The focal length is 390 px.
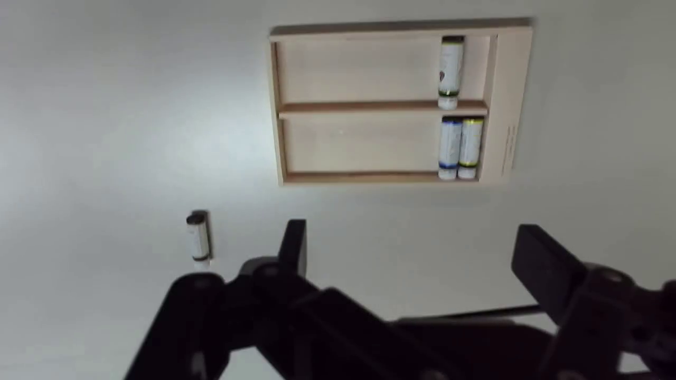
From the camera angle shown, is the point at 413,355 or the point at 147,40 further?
the point at 147,40

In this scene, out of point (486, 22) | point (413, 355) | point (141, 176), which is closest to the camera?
point (413, 355)

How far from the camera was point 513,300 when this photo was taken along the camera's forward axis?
1.947 feet

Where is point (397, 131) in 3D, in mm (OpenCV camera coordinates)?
(70, -75, 479)

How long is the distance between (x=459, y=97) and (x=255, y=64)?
243 mm

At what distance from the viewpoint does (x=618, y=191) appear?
517 mm

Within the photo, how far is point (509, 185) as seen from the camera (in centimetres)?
51.3

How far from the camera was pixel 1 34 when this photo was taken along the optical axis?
0.437 metres

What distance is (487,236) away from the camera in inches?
21.54

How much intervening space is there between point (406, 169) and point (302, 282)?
1.330ft

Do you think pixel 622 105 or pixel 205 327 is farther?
pixel 622 105

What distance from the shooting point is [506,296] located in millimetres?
591

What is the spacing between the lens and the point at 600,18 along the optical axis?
1.403 feet

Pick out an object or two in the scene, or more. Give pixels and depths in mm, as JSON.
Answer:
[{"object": "box", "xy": [507, 100], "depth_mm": 445}]

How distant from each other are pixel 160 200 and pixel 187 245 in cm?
7.4

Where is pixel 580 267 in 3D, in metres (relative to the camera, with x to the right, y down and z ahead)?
(0.078, 0.025, 0.127)

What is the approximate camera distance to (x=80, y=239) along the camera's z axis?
54.8 centimetres

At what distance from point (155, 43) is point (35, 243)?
346 mm
